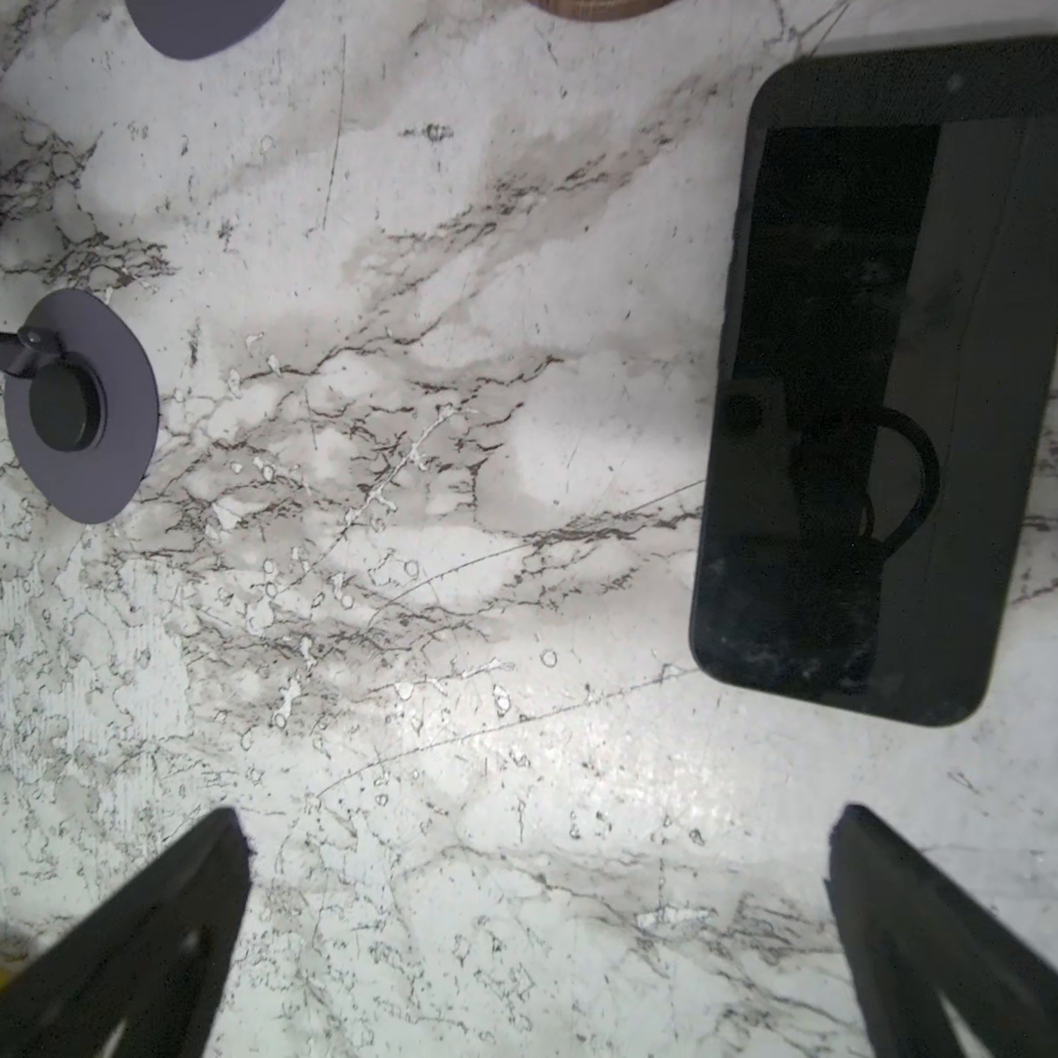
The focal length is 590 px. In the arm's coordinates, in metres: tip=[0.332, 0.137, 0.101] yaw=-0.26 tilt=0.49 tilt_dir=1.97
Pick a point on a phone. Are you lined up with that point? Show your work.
Phone: pixel (920, 160)
Where the gripper would land: (619, 661)
Offset right in the image ≈ 0.070 m
Offset up in the image ≈ 0.120 m
Image right, in the arm's axes = (cos(yaw), sin(yaw)) = (cos(-0.26), sin(-0.26)) = (0.966, -0.257)
Image up, in the arm's axes = (-sin(yaw), cos(yaw)) = (0.257, 0.966)
Move = offset right × image right + offset up × image up = 0.070 × (0.966, -0.257) + 0.120 × (0.257, 0.966) = (0.098, 0.098) m
New position = tip + move = (0.332, 0.137) + (0.098, 0.098) = (0.430, 0.235) m
Length of the move = √(0.098² + 0.098²) = 0.139 m
Lined up (within 0.02 m)? 0.139 ≥ 0.02, so no
